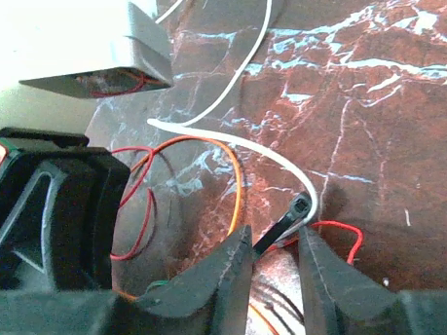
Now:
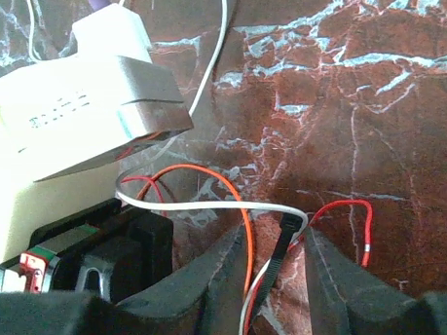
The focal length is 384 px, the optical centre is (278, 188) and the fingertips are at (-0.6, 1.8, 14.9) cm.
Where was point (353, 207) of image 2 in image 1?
[327, 186]
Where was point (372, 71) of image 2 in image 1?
[369, 73]
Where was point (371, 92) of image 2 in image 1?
[364, 89]
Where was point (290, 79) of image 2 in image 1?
[301, 73]
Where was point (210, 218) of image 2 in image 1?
[196, 188]
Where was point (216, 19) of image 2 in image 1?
[254, 21]
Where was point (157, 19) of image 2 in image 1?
[204, 16]
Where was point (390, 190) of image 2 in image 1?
[361, 173]
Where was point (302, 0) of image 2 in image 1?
[326, 13]
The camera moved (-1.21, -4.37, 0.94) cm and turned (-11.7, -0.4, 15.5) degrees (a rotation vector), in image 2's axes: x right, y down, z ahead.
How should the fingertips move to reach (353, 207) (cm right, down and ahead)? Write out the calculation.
In image 1: (327, 186)
Lens distortion: small
With the camera's turn undone = (327, 186) rotated by (11.7, 0.4, -15.5) degrees = (318, 93)
Shift in y = 93 - 207 = -114 px
Pixels from centre = 93 - 188 = -95 px
Depth = (focal length * move down - pixels from centre * move ahead) / shift = (384 * (-4.37) - (-95) * 0.94) / (-114) = (-1678.08 - (-89.3)) / (-114) = -1588.78 / (-114) = 13.9 cm
Right of the camera = (x - centre x) * depth / focal length = (353 - 278) * 13.9 / 384 = 2.7 cm
Down from the camera = (y - centre y) * depth / focal length = (207 - 188) * 13.9 / 384 = 0.7 cm
From the fingertips = (right, down, depth) - fingertips = (2.7, 0.7, 13.9) - (-0.6, 1.8, 14.9) = (3.3, -1.1, -1.0) cm
Between the fingers? maybe
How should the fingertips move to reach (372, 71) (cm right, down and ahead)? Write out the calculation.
In image 1: (369, 73)
Lens distortion: small
With the camera's turn undone = (369, 73) rotated by (11.7, 0.4, -15.5) degrees = (332, -42)
Shift in y = -42 - 71 = -113 px
Pixels from centre = -42 - 188 = -230 px
Depth = (focal length * move down - pixels from centre * move ahead) / shift = (384 * (-4.37) - (-230) * 0.94) / (-113) = (-1678.08 - (-216.2)) / (-113) = -1461.88 / (-113) = 12.9 cm
Right of the camera = (x - centre x) * depth / focal length = (372 - 278) * 12.9 / 384 = 3.2 cm
Down from the camera = (y - centre y) * depth / focal length = (71 - 188) * 12.9 / 384 = -3.9 cm
From the fingertips = (right, down, depth) - fingertips = (3.2, -3.9, 12.9) - (-0.6, 1.8, 14.9) = (3.8, -5.7, -2.0) cm
Between the fingers? no
